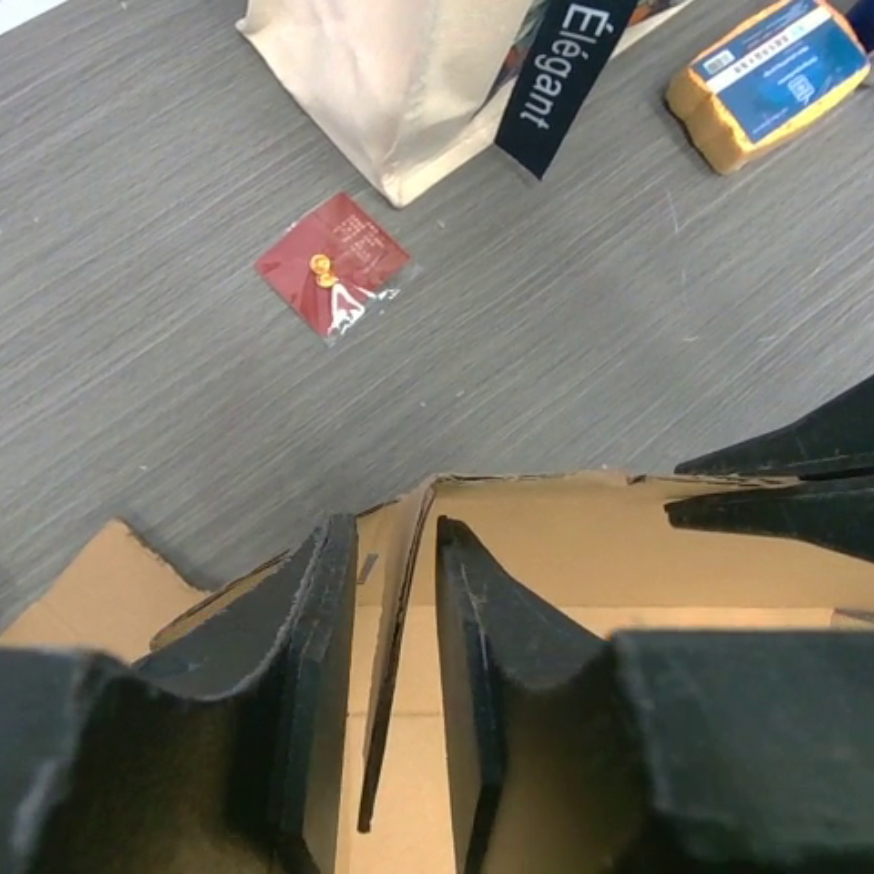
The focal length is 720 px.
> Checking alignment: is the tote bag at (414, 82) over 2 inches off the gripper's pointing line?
no
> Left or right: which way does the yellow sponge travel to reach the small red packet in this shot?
left
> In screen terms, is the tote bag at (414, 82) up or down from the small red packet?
up
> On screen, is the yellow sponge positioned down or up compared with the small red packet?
up
